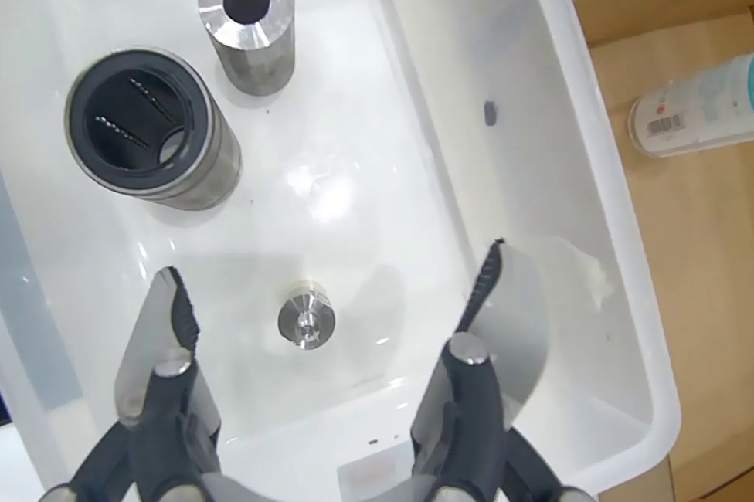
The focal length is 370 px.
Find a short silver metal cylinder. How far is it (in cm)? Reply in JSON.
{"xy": [246, 2], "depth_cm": 14.5}
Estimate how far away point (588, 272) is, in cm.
12.7
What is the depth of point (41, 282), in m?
0.188
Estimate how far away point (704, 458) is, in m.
0.228
